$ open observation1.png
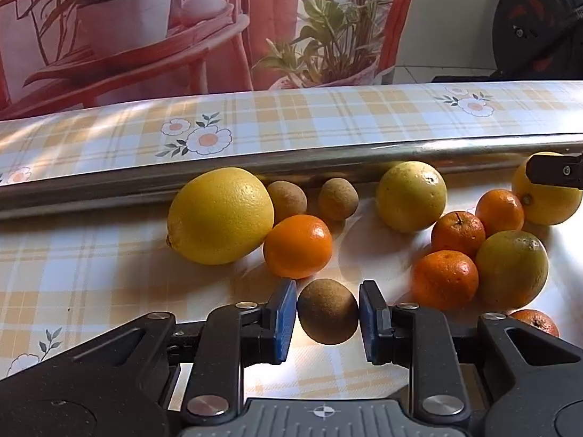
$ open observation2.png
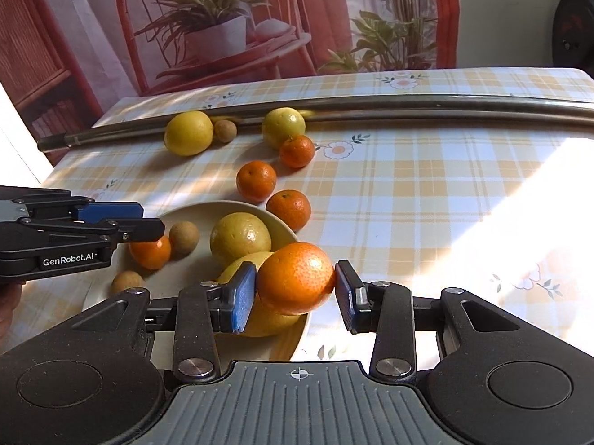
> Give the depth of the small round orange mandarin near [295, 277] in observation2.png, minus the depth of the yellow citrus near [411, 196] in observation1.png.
-115mm.
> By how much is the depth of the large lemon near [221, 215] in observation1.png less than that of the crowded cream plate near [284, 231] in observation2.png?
42mm.
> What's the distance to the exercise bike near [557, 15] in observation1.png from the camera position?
945mm.
